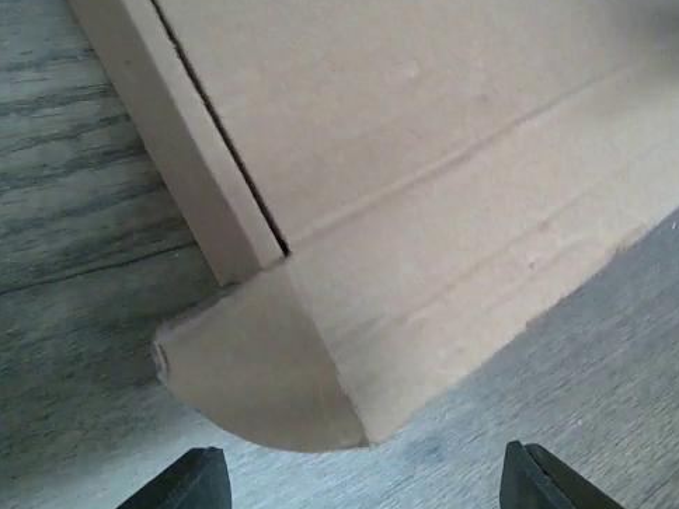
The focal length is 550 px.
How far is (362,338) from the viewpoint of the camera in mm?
124

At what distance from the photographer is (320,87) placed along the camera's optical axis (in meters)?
0.124

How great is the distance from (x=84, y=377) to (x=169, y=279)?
0.034 meters

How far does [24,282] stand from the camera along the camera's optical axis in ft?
0.468

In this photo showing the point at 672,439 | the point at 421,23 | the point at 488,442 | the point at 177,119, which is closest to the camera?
the point at 177,119

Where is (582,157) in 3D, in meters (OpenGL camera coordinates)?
(0.071, 0.028, -0.157)

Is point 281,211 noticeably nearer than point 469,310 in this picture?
Yes

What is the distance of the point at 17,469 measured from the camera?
13.8cm

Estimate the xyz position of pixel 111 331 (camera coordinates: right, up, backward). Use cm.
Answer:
(-6.1, -2.1, -15.0)

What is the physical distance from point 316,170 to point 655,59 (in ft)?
0.415

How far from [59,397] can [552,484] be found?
124 millimetres

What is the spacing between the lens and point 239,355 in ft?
0.400

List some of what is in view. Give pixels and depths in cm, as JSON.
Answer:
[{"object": "box", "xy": [442, 147], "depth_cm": 13.6}]

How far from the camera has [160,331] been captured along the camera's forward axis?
12.4 centimetres

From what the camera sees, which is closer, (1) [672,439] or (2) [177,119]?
(2) [177,119]

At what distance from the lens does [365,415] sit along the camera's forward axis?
0.124 meters

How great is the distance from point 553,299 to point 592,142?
4.9 cm

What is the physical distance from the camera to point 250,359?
0.122 metres
